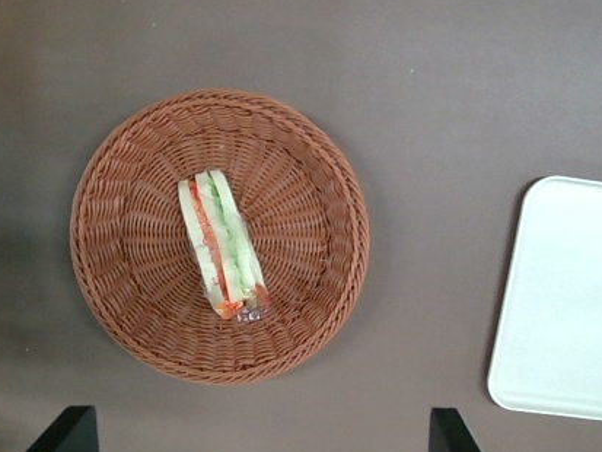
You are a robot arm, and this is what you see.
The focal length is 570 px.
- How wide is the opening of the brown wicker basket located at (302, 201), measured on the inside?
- 27.5 centimetres
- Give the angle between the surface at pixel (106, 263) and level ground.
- 54°
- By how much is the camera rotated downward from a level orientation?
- 82°
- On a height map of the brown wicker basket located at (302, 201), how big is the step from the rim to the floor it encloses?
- 4.4 centimetres
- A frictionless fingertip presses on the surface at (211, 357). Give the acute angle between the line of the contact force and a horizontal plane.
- 37°
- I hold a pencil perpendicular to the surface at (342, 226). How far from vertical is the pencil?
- 59°
